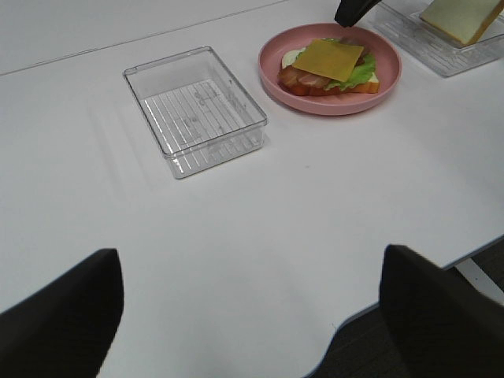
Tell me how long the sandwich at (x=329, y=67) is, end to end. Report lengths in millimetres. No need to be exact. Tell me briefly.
The length of the sandwich at (x=329, y=67) is about 136 millimeters.

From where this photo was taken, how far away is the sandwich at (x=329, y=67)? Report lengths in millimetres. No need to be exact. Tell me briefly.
The range from the camera to the sandwich at (x=329, y=67) is 546 millimeters.

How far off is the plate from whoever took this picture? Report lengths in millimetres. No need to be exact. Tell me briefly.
The range from the camera to the plate is 518 millimeters.

